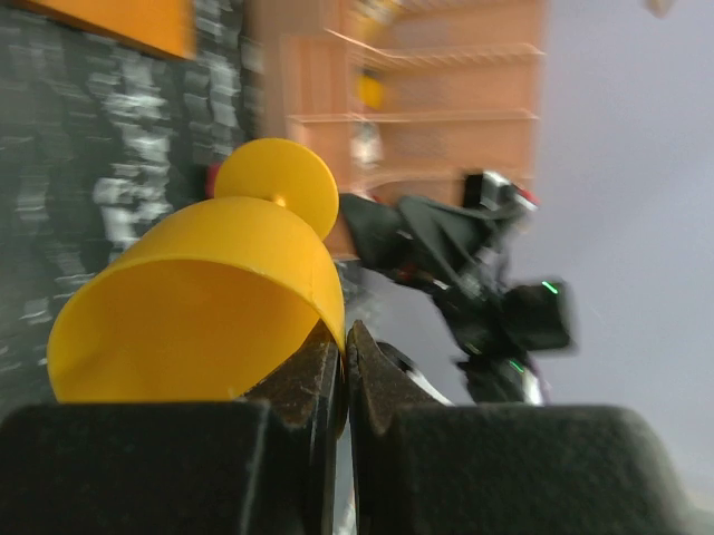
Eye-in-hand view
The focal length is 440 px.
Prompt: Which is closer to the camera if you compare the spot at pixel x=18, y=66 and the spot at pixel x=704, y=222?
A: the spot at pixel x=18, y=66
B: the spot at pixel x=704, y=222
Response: A

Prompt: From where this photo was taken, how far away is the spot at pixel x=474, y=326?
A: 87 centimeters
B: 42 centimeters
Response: B

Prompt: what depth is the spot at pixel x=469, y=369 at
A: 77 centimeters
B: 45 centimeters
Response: B

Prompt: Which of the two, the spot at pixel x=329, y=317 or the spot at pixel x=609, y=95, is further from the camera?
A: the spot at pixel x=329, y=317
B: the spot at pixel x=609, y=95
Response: B

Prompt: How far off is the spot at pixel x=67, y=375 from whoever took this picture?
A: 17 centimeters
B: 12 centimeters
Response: B

